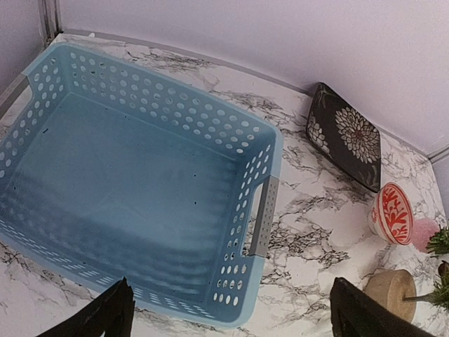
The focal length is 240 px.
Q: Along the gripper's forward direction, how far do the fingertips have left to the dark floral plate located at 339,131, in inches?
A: Approximately 14.5 inches
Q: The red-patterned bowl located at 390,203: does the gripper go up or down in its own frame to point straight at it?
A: Down
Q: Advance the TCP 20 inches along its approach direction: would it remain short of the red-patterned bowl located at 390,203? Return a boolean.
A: False
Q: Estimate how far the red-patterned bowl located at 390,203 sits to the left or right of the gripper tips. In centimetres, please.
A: Right by 31.0 centimetres
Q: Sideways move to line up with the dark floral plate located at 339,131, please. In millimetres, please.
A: Right by 218 millimetres
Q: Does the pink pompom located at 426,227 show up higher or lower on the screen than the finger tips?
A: Higher
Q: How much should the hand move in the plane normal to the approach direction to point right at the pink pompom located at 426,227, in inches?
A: Right by 12.7 inches / down by 4.5 inches
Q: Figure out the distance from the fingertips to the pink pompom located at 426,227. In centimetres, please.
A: Approximately 37.9 centimetres
